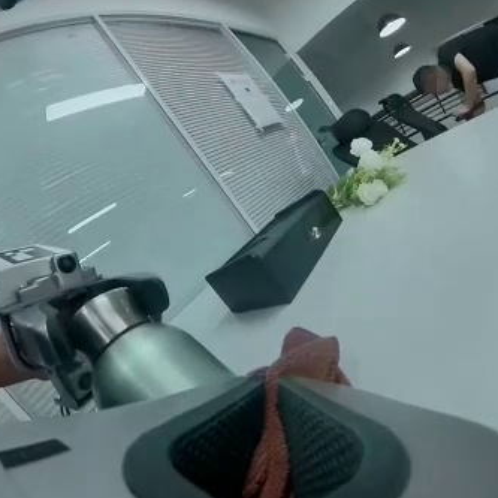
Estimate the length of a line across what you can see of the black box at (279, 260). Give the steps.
Actual size: about 26.3 cm
Opposite edges: (228, 307), (335, 211)
Size in pixels = sqrt((335 - 228)^2 + (307 - 211)^2) = 144 px
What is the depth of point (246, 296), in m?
0.34
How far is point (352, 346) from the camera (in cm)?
16.8
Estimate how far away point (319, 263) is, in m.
0.34
